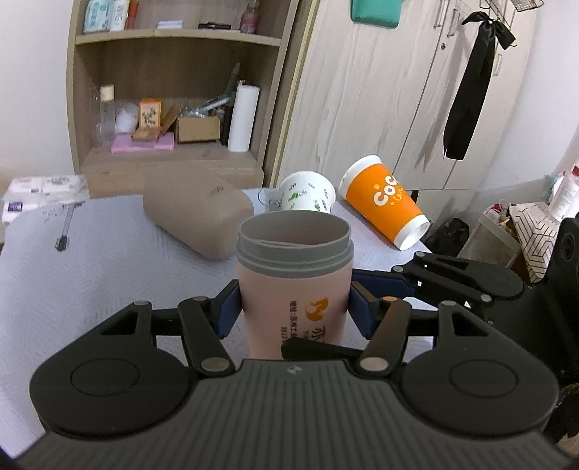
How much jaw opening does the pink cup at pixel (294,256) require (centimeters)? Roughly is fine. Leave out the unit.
5
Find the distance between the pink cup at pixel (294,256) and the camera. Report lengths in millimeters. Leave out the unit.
107
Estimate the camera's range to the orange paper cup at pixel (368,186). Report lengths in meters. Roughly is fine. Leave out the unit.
0.38
